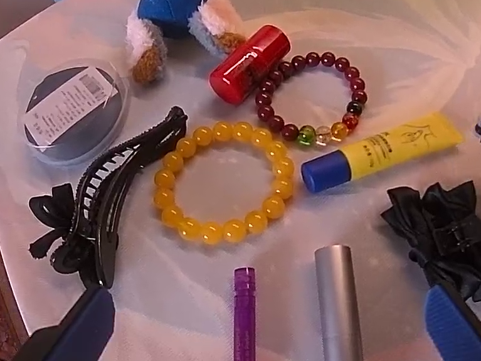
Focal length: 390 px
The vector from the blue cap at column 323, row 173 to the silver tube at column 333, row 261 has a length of 0.046 m.
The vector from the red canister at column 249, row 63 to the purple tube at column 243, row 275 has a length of 0.124 m.
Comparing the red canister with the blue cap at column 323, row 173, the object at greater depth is the red canister.
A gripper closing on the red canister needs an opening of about 0.026 m.
